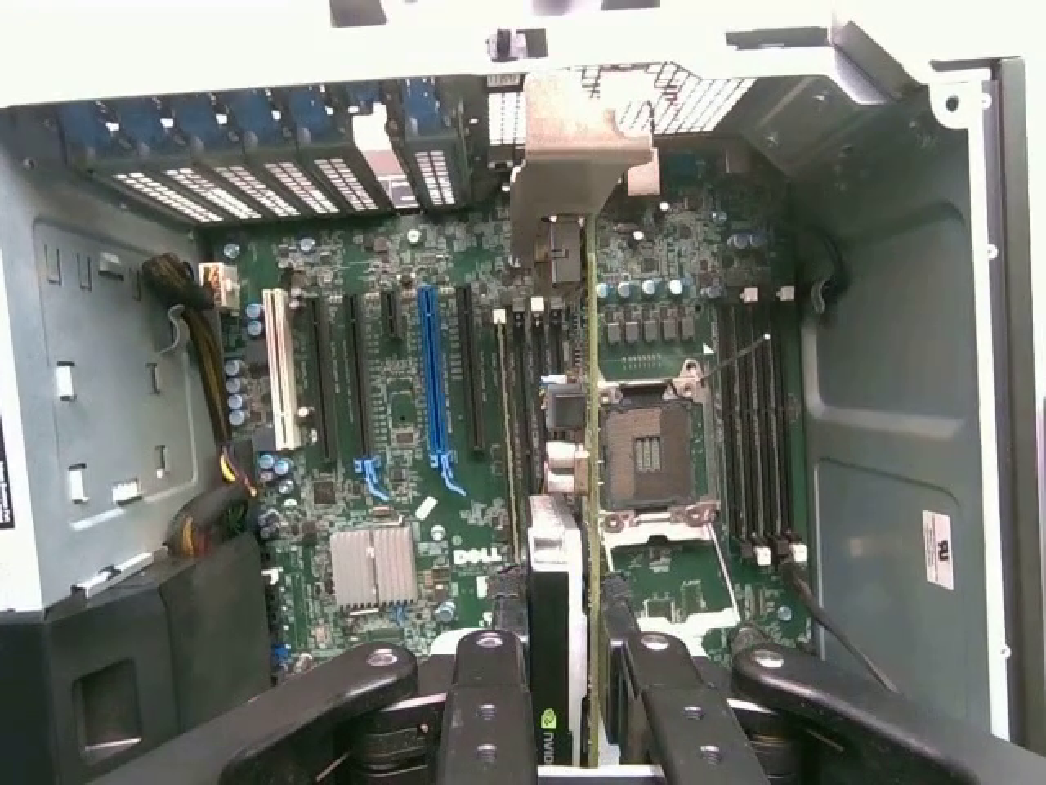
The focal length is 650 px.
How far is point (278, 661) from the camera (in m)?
0.36
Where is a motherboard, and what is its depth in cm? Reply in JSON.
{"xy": [409, 380], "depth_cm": 35.8}
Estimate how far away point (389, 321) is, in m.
0.35
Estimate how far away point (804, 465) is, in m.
0.37
